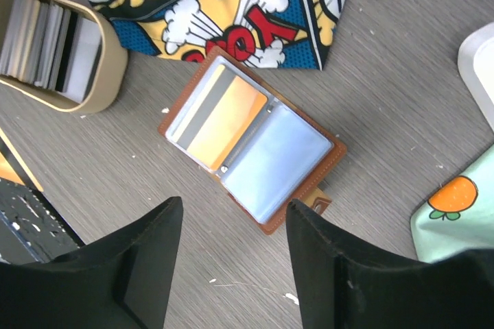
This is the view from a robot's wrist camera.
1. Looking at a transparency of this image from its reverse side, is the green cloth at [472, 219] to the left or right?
left
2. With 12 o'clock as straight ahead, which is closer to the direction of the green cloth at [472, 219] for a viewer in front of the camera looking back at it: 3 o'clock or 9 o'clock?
9 o'clock
